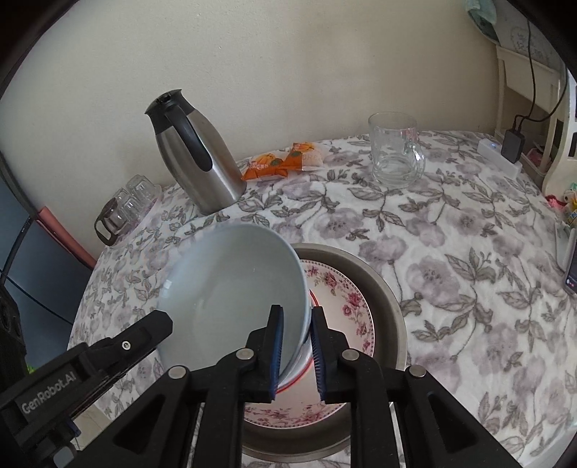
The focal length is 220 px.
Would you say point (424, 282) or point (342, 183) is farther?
point (342, 183)

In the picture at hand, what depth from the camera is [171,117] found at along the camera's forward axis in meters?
0.256

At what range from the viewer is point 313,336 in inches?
3.74

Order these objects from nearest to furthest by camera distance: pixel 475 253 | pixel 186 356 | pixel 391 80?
pixel 186 356
pixel 475 253
pixel 391 80

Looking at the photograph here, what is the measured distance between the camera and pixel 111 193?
68.9 cm

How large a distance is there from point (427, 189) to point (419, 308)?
21.1cm

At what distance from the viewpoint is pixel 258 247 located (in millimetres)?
138

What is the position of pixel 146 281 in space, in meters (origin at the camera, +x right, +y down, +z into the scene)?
(-0.305, 0.057, 0.389)

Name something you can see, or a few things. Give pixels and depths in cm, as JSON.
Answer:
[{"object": "metal basin", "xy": [386, 298], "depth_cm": 19.0}, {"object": "tilted pale blue bowl", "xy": [234, 288], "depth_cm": 14.9}, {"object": "flowered plate", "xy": [346, 309], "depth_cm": 21.7}]

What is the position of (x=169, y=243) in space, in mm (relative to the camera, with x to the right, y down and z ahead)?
(-277, -24, 445)

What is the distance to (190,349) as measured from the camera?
13.4 centimetres

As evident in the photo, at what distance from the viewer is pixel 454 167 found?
0.326m

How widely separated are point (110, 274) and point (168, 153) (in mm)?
406

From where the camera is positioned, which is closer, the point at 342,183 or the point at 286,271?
the point at 286,271

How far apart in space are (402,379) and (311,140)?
587 millimetres

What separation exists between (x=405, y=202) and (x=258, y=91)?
1.394 ft

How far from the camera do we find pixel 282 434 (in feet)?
0.485

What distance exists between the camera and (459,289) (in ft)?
0.707
